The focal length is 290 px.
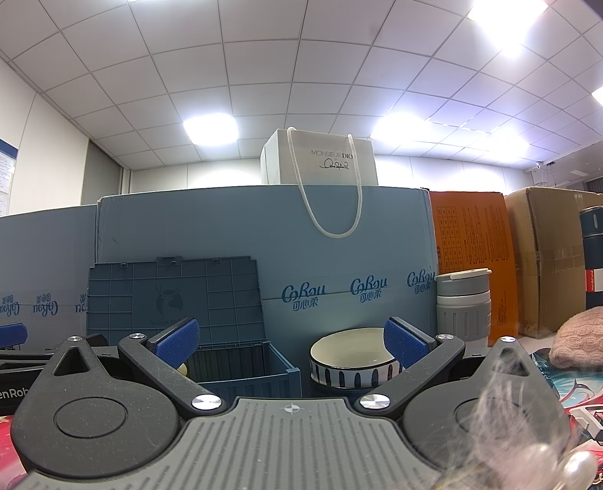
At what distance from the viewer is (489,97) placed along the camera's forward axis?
2.442 meters

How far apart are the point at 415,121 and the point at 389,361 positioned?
3.644m

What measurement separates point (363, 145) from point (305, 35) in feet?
6.415

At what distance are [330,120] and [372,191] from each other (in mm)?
3126

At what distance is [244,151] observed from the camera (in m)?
3.772

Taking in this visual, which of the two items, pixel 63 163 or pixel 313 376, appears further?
pixel 63 163

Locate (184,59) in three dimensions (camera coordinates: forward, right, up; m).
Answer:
(1.816, -0.928, 1.509)

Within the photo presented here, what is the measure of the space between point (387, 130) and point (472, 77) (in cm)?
143.4

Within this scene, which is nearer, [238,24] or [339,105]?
[238,24]

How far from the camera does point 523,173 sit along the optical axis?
4529 millimetres

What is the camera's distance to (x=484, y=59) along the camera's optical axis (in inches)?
71.65

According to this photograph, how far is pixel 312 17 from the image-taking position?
1.559 meters

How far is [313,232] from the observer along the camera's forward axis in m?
0.351

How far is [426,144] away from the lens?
3.806m

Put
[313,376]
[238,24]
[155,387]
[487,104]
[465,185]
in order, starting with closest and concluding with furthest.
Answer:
1. [155,387]
2. [313,376]
3. [238,24]
4. [487,104]
5. [465,185]

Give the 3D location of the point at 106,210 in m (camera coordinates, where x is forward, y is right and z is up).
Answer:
(0.296, -0.242, 0.044)

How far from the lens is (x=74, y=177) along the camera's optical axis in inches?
91.89

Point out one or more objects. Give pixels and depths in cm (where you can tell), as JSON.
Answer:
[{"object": "white paper bag", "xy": [323, 161], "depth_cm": 39.2}, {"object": "striped bowl", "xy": [352, 361]}, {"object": "dark flask", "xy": [593, 257]}, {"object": "brown carton", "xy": [546, 242]}, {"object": "grey cup", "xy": [463, 307], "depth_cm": 31.8}, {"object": "orange box", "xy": [473, 257], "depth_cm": 43.3}]
